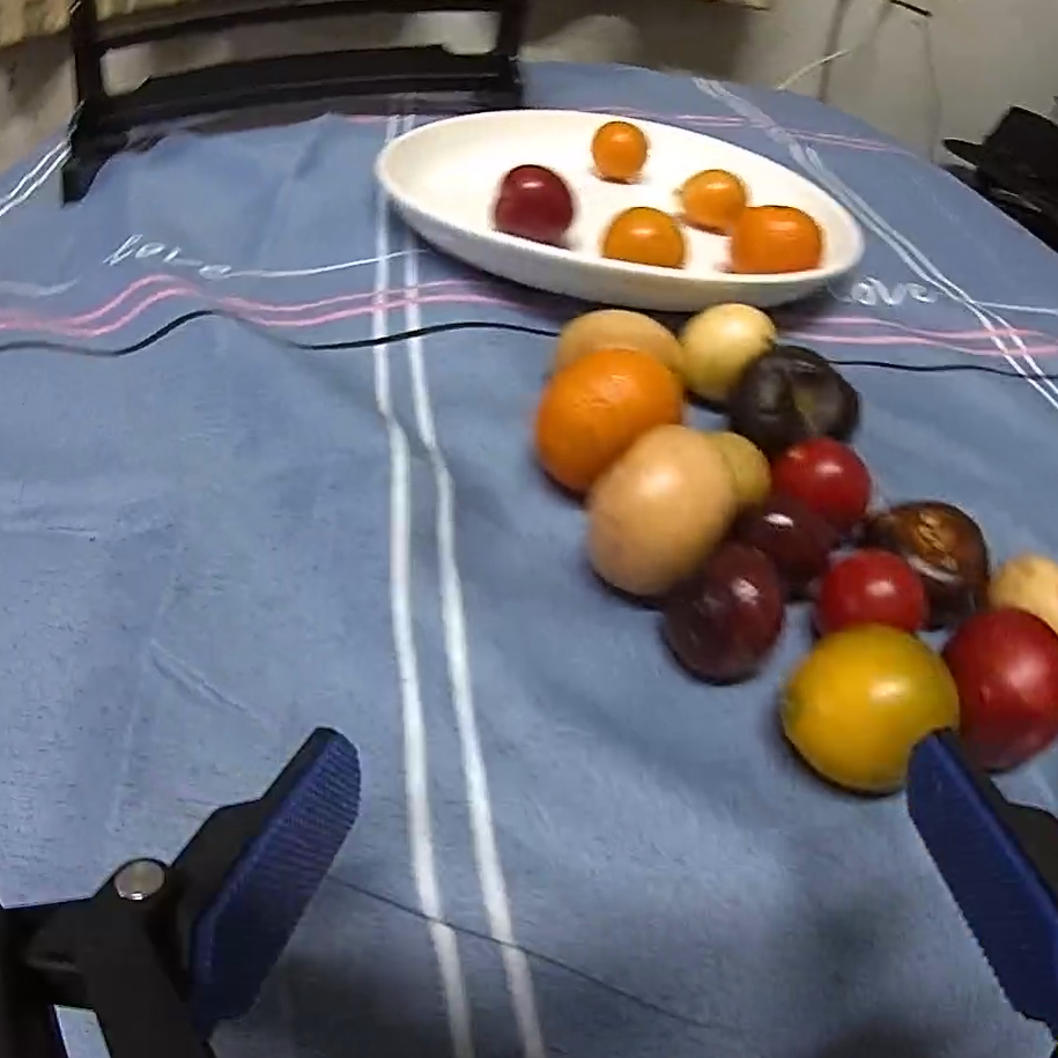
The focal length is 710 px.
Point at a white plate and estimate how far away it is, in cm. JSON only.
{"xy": [441, 172], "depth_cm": 35.0}
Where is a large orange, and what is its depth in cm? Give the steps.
Position in the image: (607, 397)
Opposite edges: (538, 455), (662, 364)
Apparent size = √((662 - 538)² + (455 - 364)²) = 154 px
Physical size ≈ 4.4 cm
Distance from the camera = focal length · physical size / apparent size = 710 · 4.4 / 154 = 20.3 cm
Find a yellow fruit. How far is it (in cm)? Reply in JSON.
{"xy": [871, 689], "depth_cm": 14.4}
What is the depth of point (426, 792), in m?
0.14
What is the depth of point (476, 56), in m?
0.46
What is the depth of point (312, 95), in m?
0.43
